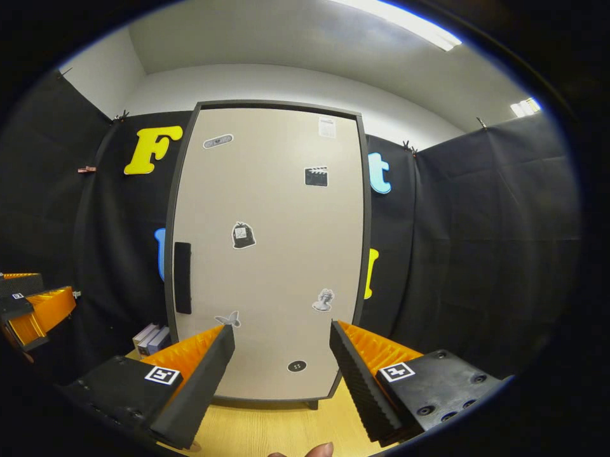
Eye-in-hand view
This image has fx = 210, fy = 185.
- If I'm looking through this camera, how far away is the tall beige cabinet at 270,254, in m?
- Maybe 0.345 m.
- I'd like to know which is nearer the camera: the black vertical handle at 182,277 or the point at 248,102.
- The black vertical handle at 182,277 is in front.
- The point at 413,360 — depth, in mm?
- About 70 mm from the camera.
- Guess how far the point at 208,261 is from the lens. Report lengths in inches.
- Depth: 12.8 in.
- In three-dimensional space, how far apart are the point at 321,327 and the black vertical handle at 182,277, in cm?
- Best guess: 28.0 cm.
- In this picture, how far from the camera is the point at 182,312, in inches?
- That's 11.6 in.
